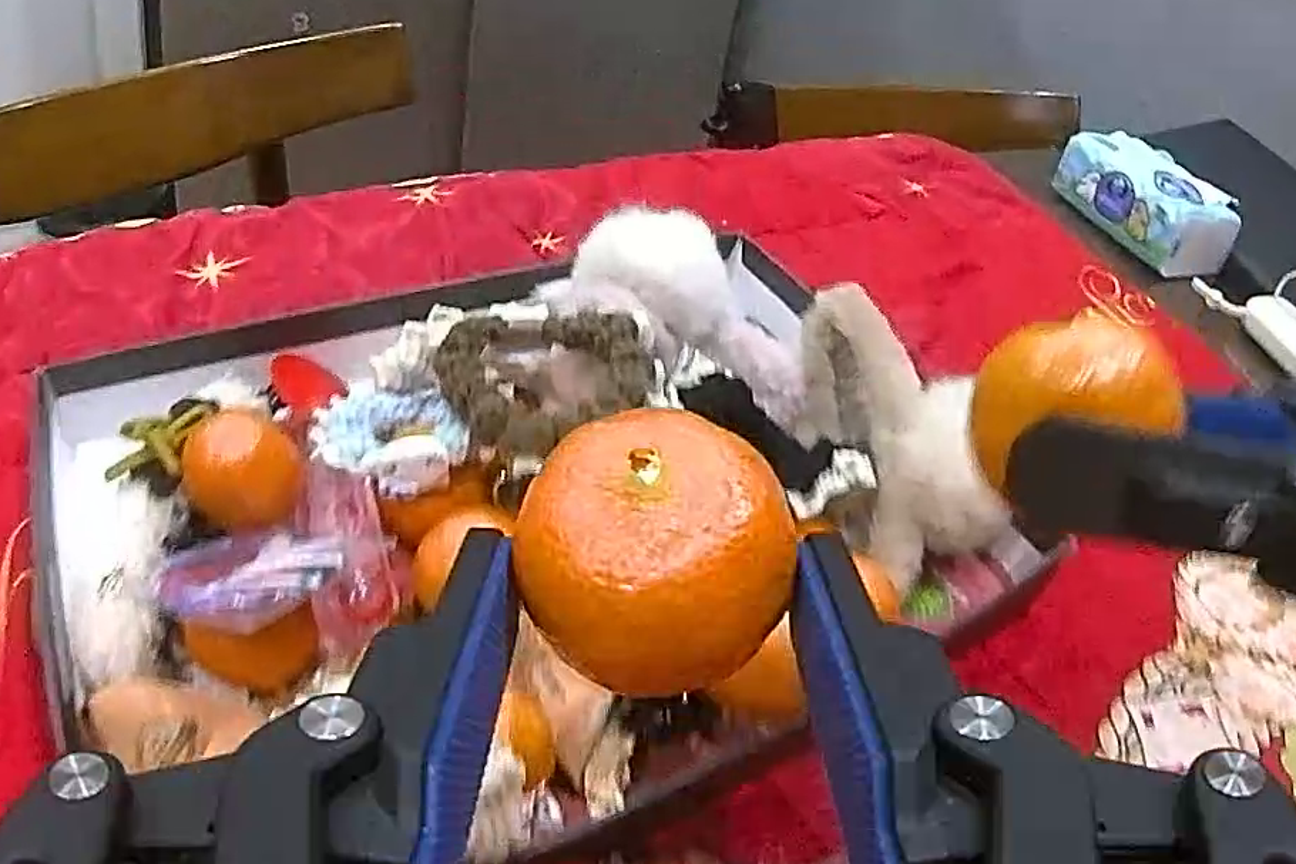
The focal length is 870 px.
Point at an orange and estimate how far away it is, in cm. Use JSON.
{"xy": [660, 541], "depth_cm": 10.6}
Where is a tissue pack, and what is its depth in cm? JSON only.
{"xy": [1174, 219], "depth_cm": 55.8}
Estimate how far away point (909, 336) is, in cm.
42.5
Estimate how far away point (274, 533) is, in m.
0.23
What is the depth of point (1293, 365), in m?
0.49
